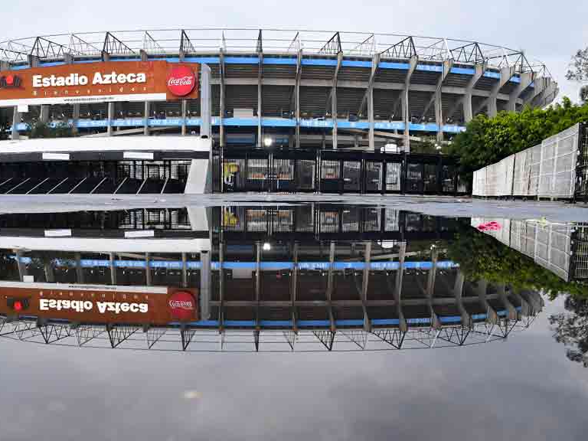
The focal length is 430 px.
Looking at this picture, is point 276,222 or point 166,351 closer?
point 166,351

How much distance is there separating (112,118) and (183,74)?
27969mm

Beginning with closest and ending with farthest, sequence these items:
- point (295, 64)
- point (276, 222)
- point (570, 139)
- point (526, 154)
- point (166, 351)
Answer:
point (166, 351) → point (276, 222) → point (570, 139) → point (526, 154) → point (295, 64)

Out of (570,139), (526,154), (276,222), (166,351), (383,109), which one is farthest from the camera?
(383,109)

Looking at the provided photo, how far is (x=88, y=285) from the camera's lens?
8.49 feet

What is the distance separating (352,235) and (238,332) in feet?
14.7

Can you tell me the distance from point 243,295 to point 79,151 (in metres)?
27.1

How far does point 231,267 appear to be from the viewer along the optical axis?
3.52 meters

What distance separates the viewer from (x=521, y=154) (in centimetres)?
2355

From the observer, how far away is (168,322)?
2.01m

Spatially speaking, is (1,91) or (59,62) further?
(59,62)

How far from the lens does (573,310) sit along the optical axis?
2178 millimetres

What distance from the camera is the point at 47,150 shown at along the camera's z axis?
26.3 m

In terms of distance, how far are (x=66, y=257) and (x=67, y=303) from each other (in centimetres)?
163

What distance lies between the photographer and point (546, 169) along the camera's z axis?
19.9m

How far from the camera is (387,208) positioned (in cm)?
1359

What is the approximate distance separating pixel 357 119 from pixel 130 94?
32198 millimetres

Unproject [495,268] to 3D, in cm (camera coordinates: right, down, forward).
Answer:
(156, 37, 344)

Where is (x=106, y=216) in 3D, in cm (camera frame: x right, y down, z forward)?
(-408, -9, 905)

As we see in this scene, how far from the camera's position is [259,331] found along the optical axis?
6.21 ft

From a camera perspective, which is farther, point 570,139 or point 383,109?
point 383,109

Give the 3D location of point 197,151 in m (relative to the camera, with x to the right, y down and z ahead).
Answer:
(-5.96, -4.23, 26.08)

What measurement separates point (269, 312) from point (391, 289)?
0.93 meters
